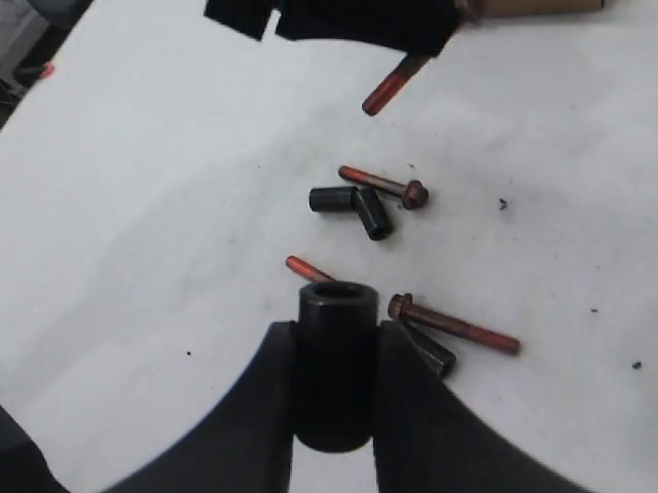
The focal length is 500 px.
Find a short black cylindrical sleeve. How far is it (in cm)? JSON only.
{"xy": [338, 364], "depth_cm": 10.5}
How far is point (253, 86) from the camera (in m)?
0.467
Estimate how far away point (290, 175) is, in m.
0.400
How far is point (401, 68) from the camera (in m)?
0.225
